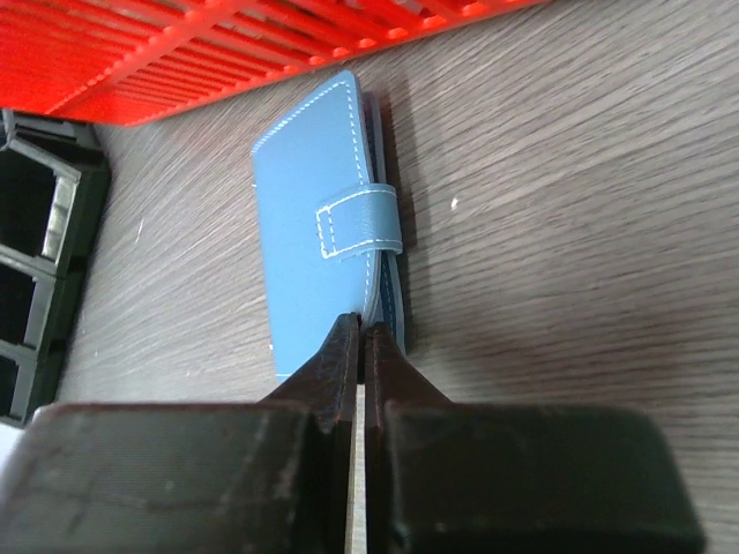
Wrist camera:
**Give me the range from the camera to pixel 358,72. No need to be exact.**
From where the picture was taken, pixel 358,72 is about 19 cm away.

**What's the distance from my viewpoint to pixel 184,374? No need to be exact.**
Pixel 184,374 is at a depth of 29 cm.

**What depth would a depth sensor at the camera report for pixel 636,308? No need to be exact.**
Looking through the camera, pixel 636,308 is about 11 cm away.

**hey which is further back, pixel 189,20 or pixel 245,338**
In this photo, of pixel 189,20 and pixel 245,338, the more distant one is pixel 245,338.

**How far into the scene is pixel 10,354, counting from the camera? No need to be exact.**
The distance between the lens and pixel 10,354 is 49 cm.

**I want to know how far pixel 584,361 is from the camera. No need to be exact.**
From where the picture was taken, pixel 584,361 is about 12 cm away.

